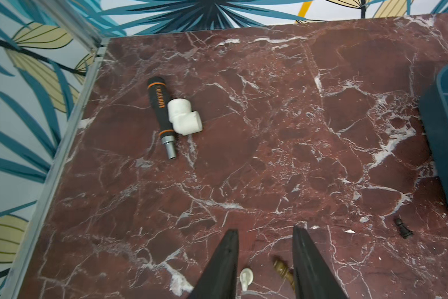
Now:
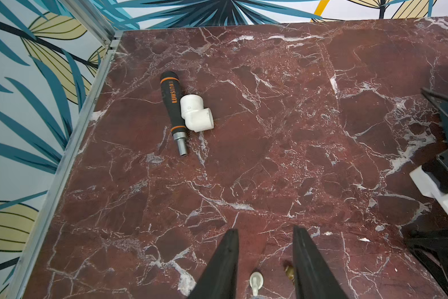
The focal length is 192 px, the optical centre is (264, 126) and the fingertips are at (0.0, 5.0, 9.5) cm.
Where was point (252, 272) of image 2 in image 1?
[242, 268]
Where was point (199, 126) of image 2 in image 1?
[187, 129]
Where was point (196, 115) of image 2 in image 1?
[183, 118]
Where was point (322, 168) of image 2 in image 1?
[308, 165]
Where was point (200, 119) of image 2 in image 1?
[188, 122]
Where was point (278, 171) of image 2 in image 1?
[266, 169]
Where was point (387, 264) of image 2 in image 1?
[371, 254]
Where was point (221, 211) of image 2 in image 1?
[210, 211]
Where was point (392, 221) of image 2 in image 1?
[376, 212]
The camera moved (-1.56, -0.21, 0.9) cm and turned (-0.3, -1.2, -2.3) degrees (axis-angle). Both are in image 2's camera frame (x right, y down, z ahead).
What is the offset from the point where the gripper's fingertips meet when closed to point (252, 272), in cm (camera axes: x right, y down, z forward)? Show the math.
In image 1: (242, 268)
Lens distortion: small, but non-square pixels can throw off triangulation
Estimated depth ≈ 25.7 cm
Right of the camera ≈ -1.6 cm
Down from the camera ≈ 18.3 cm
From the fingertips = (right, down, depth) − fingertips = (-1.6, 18.3, 25.7) − (0.0, 5.0, 9.5) = (-1.6, 13.3, 16.2) cm
Between the fingers? no
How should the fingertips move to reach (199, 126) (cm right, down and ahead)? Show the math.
In image 1: (187, 129)
Lens distortion: small
Without the rotation = (187, 129) rotated by (0.3, 1.2, 2.3) degrees = (192, 125)
Parallax in x = 192 − 199 = -7 px, too small to triangulate
Estimated depth ≈ 31.7 cm
Right of the camera ≈ -10.9 cm
Down from the camera ≈ -0.1 cm
From the fingertips = (right, down, depth) − fingertips = (-10.9, -0.1, 31.7) − (0.0, 5.0, 9.5) = (-10.9, -5.1, 22.2) cm
Between the fingers? no
